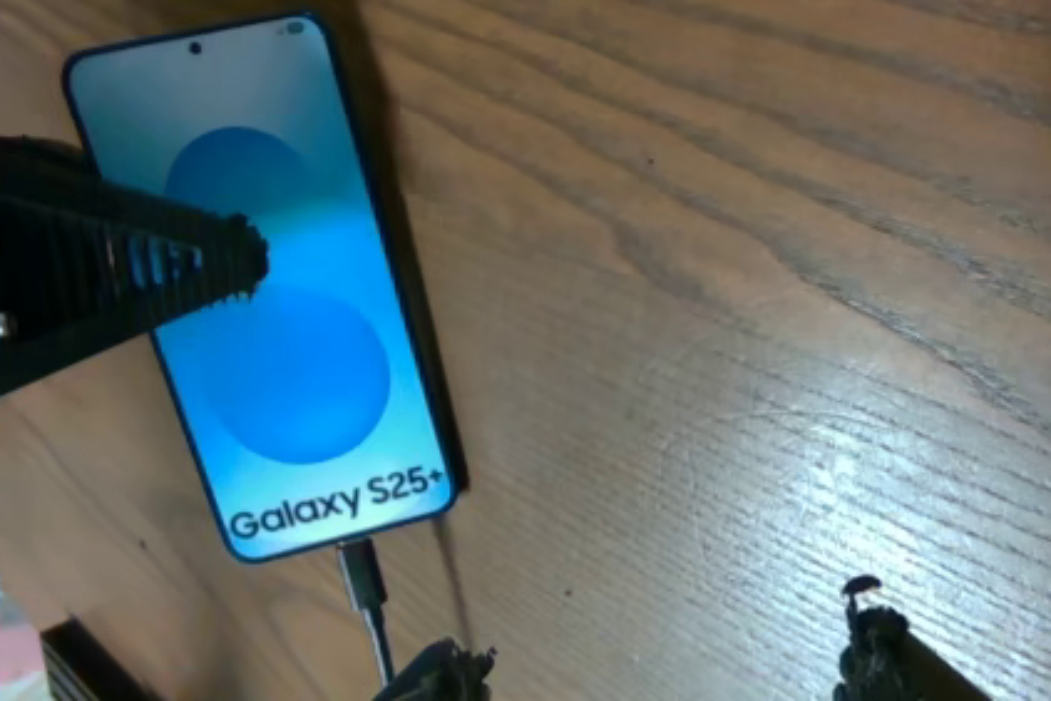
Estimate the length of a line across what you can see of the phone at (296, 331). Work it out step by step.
Physical size ≈ 15.2 cm
Edges: (190, 32), (367, 531)
Apparent size = √((367 − 190)² + (531 − 32)²) = 529 px
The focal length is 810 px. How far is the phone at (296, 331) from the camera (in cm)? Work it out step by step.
Depth = focal length × physical size / apparent size = 810 × 15.2 / 529 = 23.3 cm
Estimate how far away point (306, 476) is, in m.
0.253
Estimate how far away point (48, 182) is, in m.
0.202
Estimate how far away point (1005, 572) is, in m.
0.170
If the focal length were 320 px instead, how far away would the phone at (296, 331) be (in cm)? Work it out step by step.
Depth = focal length × physical size / apparent size = 320 × 15.2 / 529 = 9.2 cm
